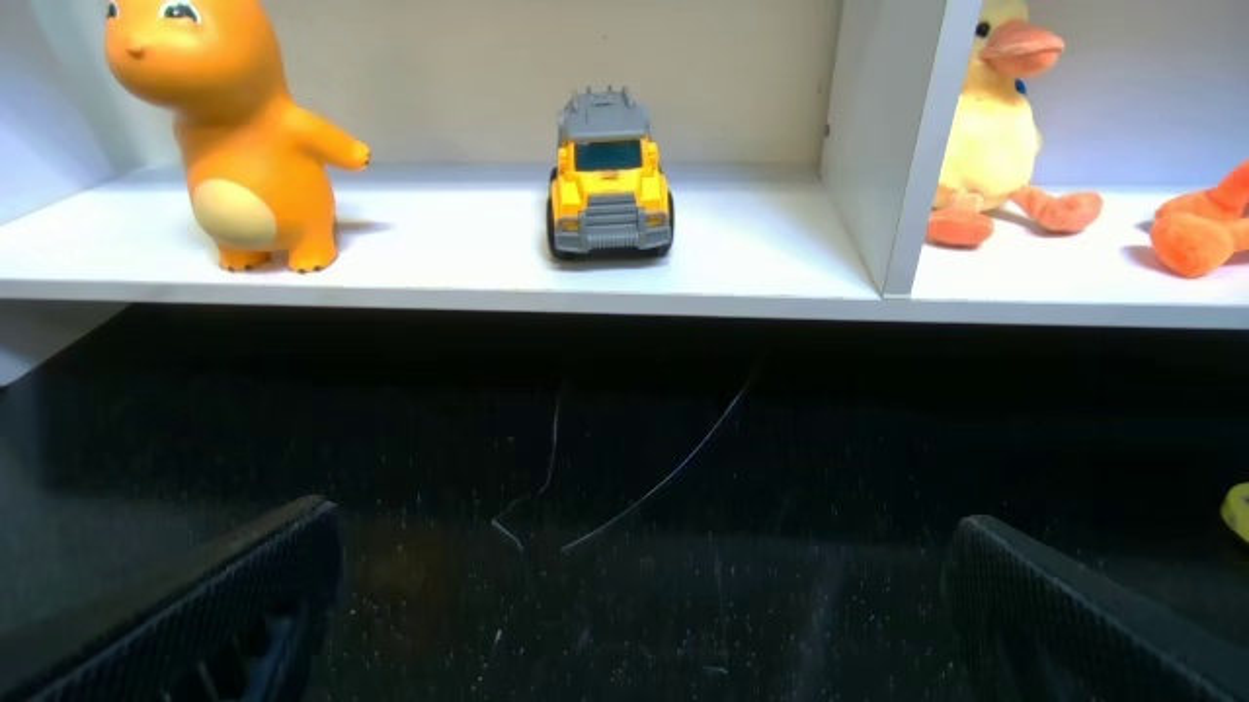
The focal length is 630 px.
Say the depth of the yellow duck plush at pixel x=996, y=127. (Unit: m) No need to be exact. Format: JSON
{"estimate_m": 0.32}
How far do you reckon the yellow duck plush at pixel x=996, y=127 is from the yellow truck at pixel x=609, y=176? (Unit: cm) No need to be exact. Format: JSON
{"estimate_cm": 20}
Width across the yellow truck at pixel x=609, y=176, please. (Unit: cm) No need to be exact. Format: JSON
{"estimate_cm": 5}
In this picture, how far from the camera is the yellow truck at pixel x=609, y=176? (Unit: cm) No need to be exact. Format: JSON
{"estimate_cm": 30}
